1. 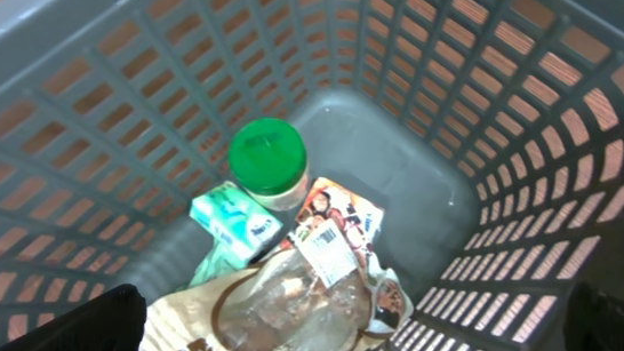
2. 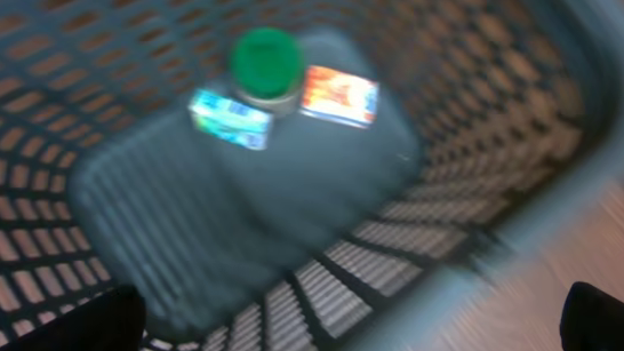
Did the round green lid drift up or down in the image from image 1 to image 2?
up
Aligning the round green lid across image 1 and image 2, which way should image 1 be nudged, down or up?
up
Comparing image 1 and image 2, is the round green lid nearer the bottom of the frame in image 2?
no
